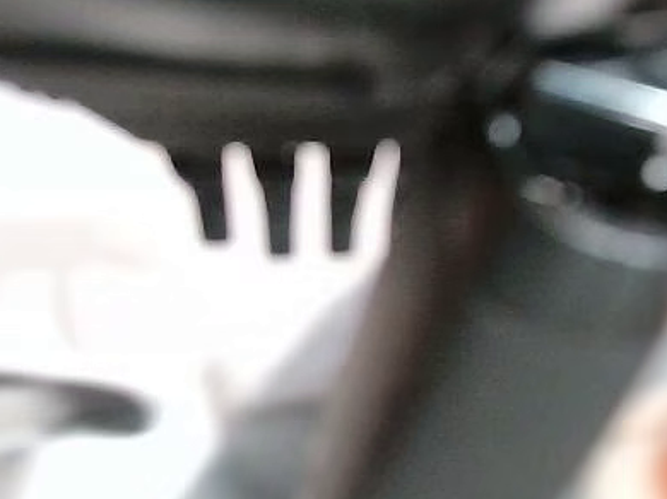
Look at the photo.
Estimate the true distance between the surface at (375,335) and the surface at (496,308).
A: 1.5 centimetres B: 2.8 centimetres
=> B
How far apart are the surface at (467,489) and the surface at (645,474) in real space, point to point?
A: 32.2 centimetres B: 20.3 centimetres
=> A
For this image, determine the depth of the surface at (127,120).
A: 11.9 centimetres B: 7.1 centimetres
=> B
Tell me if the surface at (375,335) is beyond 6.1 centimetres from the camera.
A: Yes B: No
=> A
Check whether the distance from the camera to the surface at (467,489) is below 4 centimetres.
A: No B: Yes
=> A
Depth to the surface at (53,299), please.
A: 48.0 centimetres B: 26.9 centimetres
=> A
Based on this photo, what's the distance between the surface at (53,299) and the surface at (127,120)?
A: 47.7 centimetres B: 16.2 centimetres C: 27.8 centimetres
=> A
